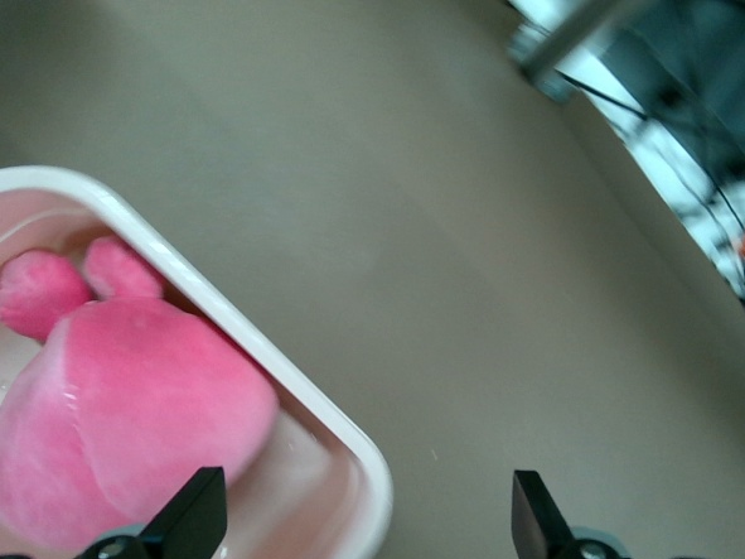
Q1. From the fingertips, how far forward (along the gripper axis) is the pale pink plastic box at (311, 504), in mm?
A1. About 238 millimeters.

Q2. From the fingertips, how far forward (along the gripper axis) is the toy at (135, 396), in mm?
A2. About 120 millimeters.

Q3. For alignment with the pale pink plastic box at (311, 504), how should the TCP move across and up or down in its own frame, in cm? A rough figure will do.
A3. Left by 7 centimeters, down by 14 centimeters.

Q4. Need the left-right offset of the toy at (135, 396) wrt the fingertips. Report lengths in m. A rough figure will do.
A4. Left by 0.15 meters.

